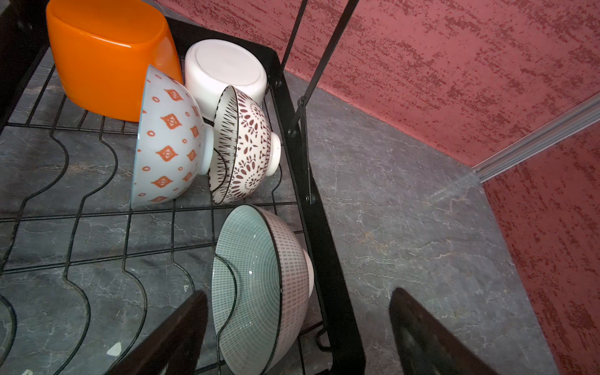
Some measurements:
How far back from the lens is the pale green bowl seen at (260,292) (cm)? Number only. 19.0
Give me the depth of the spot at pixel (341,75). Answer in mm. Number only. 476
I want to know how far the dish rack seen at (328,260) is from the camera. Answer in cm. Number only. 21.3
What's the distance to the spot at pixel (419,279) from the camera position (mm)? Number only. 315
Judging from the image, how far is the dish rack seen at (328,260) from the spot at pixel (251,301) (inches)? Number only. 3.2
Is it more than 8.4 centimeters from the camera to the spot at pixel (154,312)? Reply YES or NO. YES
